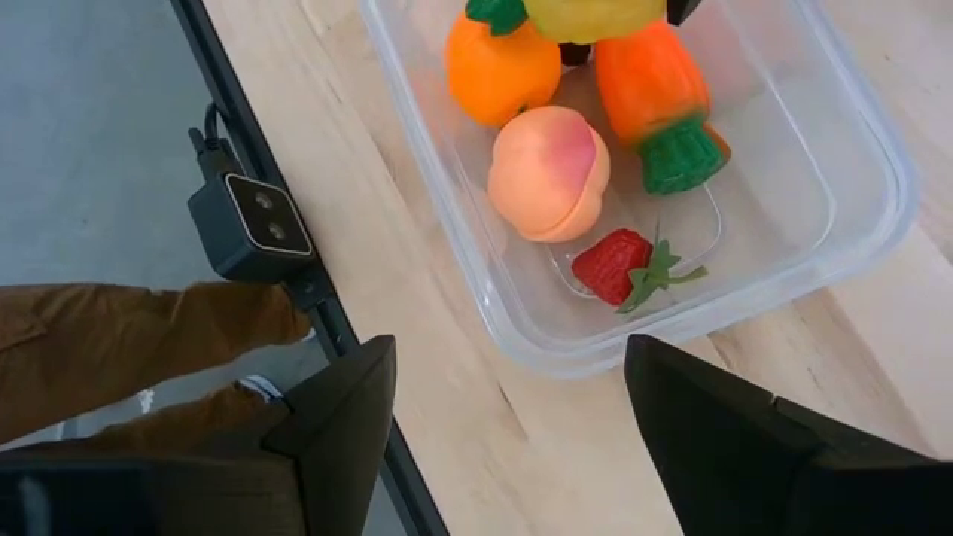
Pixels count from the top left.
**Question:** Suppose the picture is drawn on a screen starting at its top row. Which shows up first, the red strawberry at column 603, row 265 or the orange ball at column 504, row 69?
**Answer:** the orange ball

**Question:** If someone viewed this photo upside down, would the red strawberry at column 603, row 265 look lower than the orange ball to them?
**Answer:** no

